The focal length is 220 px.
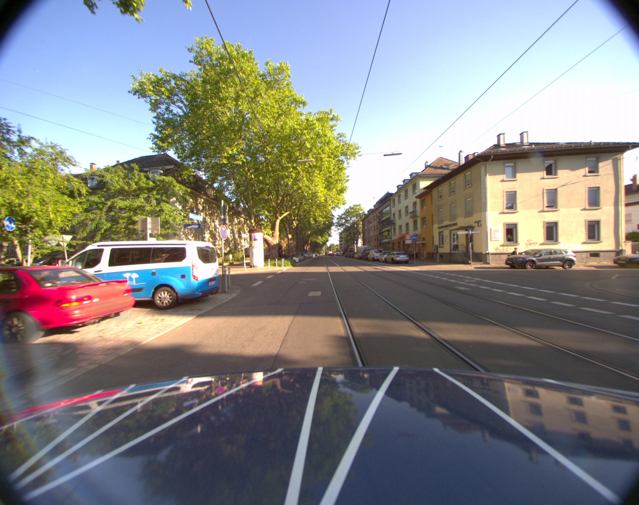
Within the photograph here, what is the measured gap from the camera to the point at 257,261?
935 inches

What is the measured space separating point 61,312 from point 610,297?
14.8 meters

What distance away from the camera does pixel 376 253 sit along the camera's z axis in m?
37.5

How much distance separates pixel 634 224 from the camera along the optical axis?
3260 centimetres

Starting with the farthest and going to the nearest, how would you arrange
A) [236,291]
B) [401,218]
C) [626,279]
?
[401,218] → [626,279] → [236,291]

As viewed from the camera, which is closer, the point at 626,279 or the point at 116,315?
the point at 116,315

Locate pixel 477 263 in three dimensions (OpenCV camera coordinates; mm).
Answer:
(14627, 792, 20986)

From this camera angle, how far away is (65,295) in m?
4.23

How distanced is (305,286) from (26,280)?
860 centimetres

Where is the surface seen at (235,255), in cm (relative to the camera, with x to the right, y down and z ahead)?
(-1470, 5, 3884)

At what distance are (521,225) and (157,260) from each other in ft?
89.3

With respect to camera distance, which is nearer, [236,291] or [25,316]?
[25,316]

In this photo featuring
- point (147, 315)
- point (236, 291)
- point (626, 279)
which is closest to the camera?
point (147, 315)

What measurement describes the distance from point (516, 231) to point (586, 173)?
296 inches

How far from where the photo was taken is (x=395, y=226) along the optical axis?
47.9 m

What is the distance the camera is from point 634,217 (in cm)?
3249

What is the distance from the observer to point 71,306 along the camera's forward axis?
4.19 metres

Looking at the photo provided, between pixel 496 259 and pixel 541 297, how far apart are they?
622 inches

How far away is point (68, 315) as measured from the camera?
4.18m

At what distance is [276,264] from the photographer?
2604 cm

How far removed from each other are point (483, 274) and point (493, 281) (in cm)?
345

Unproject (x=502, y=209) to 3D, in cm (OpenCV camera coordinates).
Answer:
(1673, -422, 2068)

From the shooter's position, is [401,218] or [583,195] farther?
[401,218]
